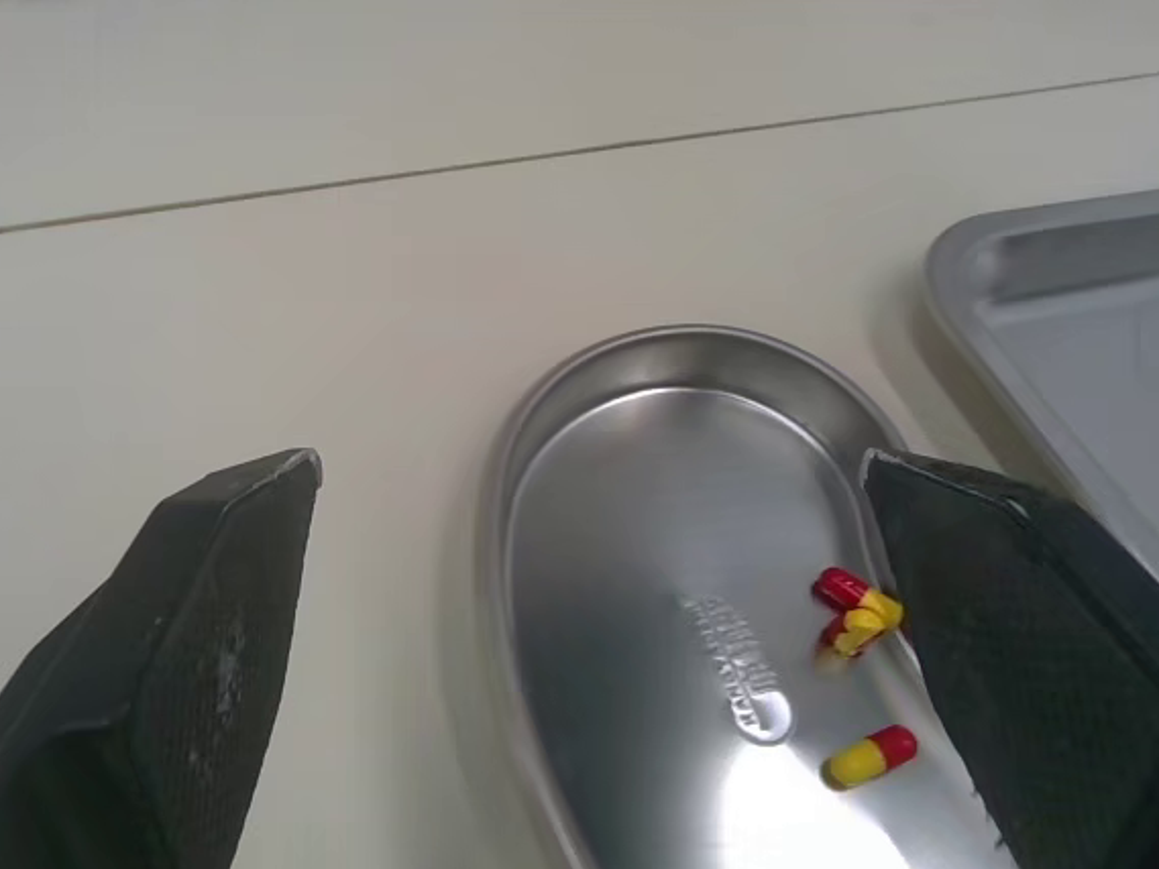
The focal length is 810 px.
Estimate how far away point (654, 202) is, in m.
0.30
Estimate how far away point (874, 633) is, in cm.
19.1
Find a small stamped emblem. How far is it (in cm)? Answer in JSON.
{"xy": [758, 705], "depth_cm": 18.6}
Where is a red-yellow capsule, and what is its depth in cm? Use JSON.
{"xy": [885, 749], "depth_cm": 17.4}
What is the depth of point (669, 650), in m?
0.19
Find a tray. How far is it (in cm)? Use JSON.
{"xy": [673, 495], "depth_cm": 21.8}
